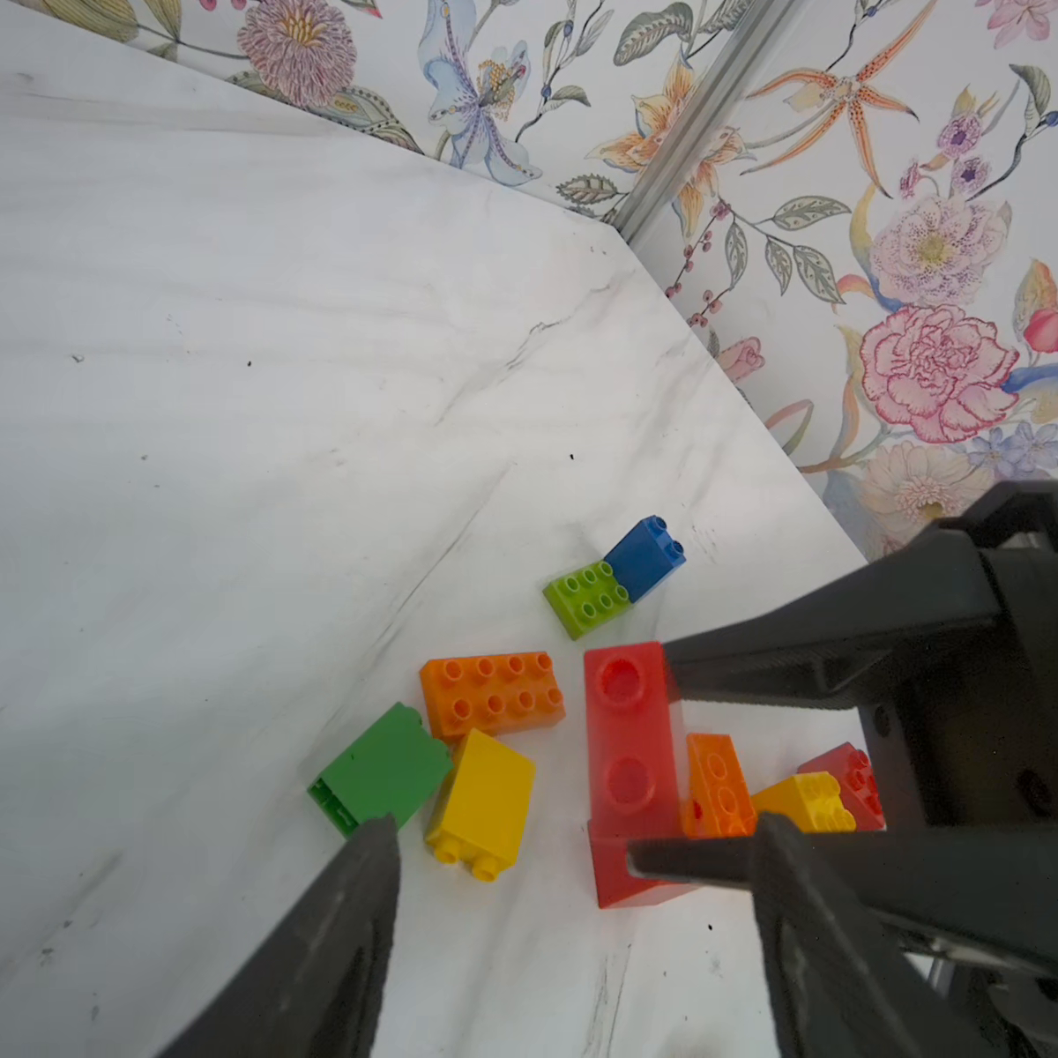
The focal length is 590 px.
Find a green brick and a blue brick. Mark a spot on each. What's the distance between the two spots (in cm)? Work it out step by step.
Green brick: at (388, 773), depth ≈ 20.9 cm
Blue brick: at (647, 556), depth ≈ 33.7 cm
Offset across the image ≈ 12.3 cm
Depth offset = 33.7 - 20.9 = 12.8 cm
Distance = √(offset across the image² + depth offset²) = √(12.3² + 12.8²) = 17.8 cm
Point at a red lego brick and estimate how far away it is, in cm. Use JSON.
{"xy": [853, 784], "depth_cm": 32.2}
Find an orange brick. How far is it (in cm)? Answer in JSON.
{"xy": [494, 692], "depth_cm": 25.9}
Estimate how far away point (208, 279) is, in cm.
31.6
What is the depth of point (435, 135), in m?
0.61
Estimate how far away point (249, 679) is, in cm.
21.5
